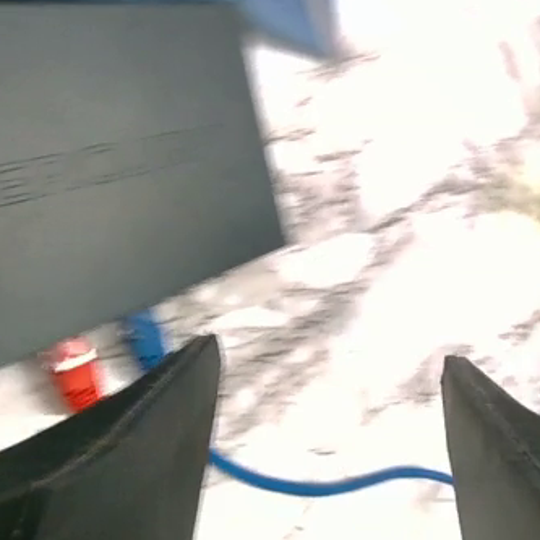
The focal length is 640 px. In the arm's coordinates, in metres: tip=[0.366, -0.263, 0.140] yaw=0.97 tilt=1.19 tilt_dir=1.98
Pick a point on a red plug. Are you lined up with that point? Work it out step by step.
Red plug: pixel (72, 360)
Where the gripper would land, going straight down: (91, 353)
Gap right in the picture ≈ -0.007 m
Gap up in the picture ≈ -0.002 m
Picture right, in the arm's axes = (cos(yaw), sin(yaw)) = (cos(0.97), sin(0.97)) = (0.565, 0.825)
Picture up, in the arm's axes = (-sin(yaw), cos(yaw)) = (-0.825, 0.565)
Move = gap right × picture right + gap up × picture up = -0.007 × (0.565, 0.825) + (-0.002) × (-0.825, 0.565) = (-0.002, -0.007) m
Target = tip + move = (0.366, -0.263) + (-0.002, -0.007) = (0.364, -0.270) m
Length of the move = √((-0.002)² + (-0.007)²) = 0.007 m
Lined up (within 0.02 m)? 0.007 < 0.02, so yes
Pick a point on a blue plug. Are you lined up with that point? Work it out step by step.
Blue plug: pixel (140, 331)
Where the gripper would land, going straight down: (91, 353)
Gap right in the picture ≈ 0.017 m
Gap up in the picture ≈ 0.007 m
Picture right, in the arm's axes = (cos(yaw), sin(yaw)) = (cos(0.97), sin(0.97)) = (0.565, 0.825)
Picture up, in the arm's axes = (-sin(yaw), cos(yaw)) = (-0.825, 0.565)
Move = gap right × picture right + gap up × picture up = 0.017 × (0.565, 0.825) + 0.007 × (-0.825, 0.565) = (0.004, 0.018) m
Target = tip + move = (0.366, -0.263) + (0.004, 0.018) = (0.370, -0.245) m
Length of the move = √(0.004² + 0.018²) = 0.018 m
Lined up (within 0.02 m)? 0.018 < 0.02, so yes
